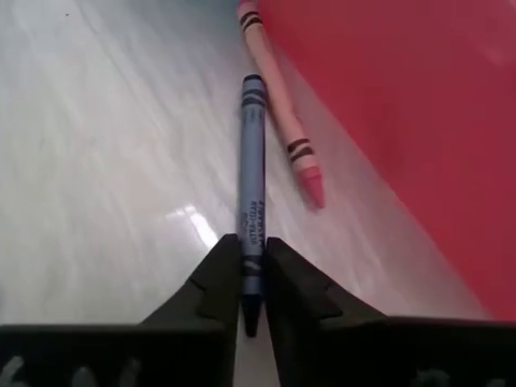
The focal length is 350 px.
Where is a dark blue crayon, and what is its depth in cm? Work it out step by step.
Position in the image: (249, 161)
Edges: (250, 335), (252, 74)
Span in the image = √((252 − 250)² + (335 − 74)²) = 261 px
Real span ≈ 8.3 cm
Distance from the camera = focal length × real span / span in the image = 350 × 8.3 / 261 = 11.1 cm
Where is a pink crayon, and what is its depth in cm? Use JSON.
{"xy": [280, 118], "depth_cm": 11.2}
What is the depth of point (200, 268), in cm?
8.1
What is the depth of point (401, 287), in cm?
11.1
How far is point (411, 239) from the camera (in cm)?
11.7
